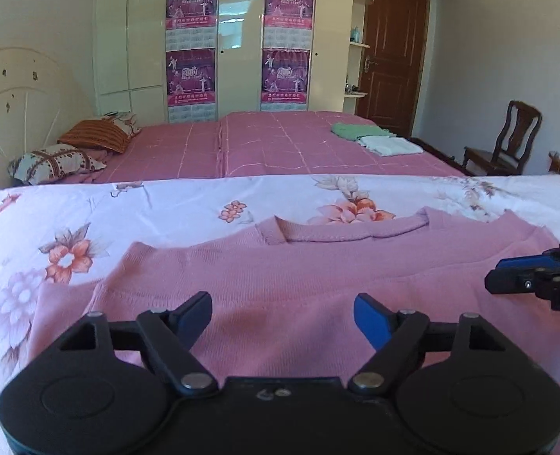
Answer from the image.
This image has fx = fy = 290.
Give the 3D distance separating point [392, 51] and point [450, 128]. Answer in m. No need to be exact. -> 1.0 metres.
What's the camera's distance to point [376, 104], in m? No need to be exact. -> 2.8 metres.
Calculate the distance from point [422, 67] to point [195, 289]. Answer in m. No need to be exact. -> 3.5 metres.
How far is point [140, 155] from me, looking through this camera, in m? No need to be exact. -> 1.2 metres.
